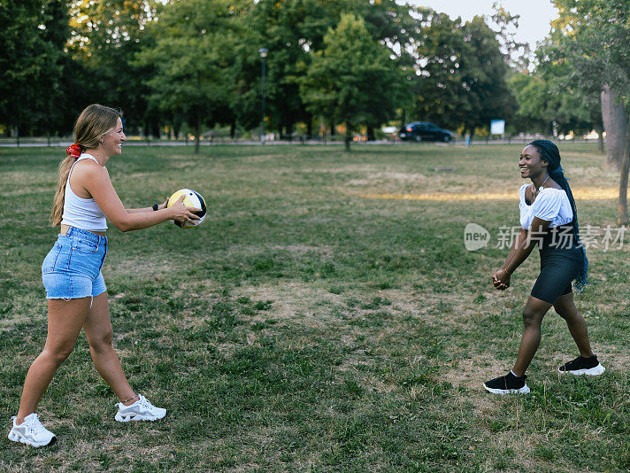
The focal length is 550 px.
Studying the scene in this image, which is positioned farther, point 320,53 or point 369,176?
point 320,53

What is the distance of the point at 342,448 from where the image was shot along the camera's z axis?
11.9ft

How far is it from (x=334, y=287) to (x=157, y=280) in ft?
8.16

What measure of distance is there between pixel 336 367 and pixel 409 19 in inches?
2009

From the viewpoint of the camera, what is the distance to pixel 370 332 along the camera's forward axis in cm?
594

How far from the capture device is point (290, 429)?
12.7 feet

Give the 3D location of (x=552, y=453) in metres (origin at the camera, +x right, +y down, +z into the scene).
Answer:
(1.54, 1.41, 3.61)

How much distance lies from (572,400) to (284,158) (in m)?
26.7

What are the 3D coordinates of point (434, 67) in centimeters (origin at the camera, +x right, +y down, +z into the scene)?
(1270, -1799, 5909)

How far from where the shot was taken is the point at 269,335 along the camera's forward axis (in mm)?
5790

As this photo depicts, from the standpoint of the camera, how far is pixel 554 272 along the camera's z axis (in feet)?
14.2

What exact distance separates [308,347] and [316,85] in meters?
31.0

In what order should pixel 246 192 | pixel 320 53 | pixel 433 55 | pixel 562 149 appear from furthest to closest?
pixel 433 55
pixel 562 149
pixel 320 53
pixel 246 192

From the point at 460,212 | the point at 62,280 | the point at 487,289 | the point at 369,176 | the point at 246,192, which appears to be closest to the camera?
the point at 62,280

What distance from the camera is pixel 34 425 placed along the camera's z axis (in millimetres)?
3569

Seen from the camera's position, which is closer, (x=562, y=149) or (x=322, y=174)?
(x=322, y=174)

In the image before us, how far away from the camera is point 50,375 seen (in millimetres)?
3572

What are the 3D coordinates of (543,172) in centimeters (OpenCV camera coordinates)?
(175, -49, 425)

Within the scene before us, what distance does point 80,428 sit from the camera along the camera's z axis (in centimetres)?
382

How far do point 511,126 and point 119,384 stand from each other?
255 feet

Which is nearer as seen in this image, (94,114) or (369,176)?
(94,114)

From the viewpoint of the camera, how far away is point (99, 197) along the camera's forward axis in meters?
3.35

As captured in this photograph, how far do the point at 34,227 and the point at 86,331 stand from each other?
8.87 m
